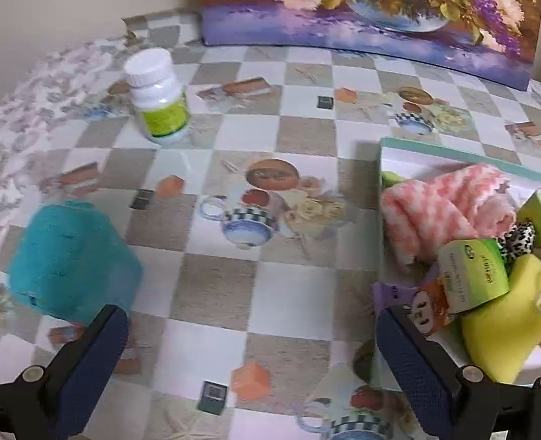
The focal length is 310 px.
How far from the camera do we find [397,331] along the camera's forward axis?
9.5 centimetres

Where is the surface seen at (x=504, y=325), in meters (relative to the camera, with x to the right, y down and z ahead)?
(0.181, 0.079, 0.180)

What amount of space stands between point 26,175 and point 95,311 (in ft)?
0.965

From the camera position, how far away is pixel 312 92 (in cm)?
38.0

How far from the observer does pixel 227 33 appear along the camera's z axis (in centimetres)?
44.2

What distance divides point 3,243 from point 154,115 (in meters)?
0.251

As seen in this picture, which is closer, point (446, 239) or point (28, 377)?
point (28, 377)

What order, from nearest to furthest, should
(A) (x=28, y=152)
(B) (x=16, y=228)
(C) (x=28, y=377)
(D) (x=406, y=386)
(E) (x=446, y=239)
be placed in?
(C) (x=28, y=377) → (D) (x=406, y=386) → (E) (x=446, y=239) → (B) (x=16, y=228) → (A) (x=28, y=152)

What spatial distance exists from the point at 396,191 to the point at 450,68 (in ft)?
1.186

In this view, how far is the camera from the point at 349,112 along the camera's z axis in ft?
1.175

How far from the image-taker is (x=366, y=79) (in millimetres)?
395

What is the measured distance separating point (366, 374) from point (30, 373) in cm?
22.2

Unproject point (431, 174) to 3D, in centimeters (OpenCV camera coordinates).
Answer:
(17.4, -4.9, 30.2)

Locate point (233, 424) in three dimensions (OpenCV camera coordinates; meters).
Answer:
(-0.025, 0.152, 0.196)

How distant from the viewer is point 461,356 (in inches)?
8.18

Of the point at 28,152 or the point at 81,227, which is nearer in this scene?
the point at 81,227

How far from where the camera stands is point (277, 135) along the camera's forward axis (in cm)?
34.1

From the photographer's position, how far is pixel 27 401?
0.159 ft

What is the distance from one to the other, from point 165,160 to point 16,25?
27.59 inches

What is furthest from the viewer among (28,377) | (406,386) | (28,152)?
(28,152)

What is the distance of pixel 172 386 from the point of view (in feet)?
0.690

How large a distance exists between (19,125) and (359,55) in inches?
23.40
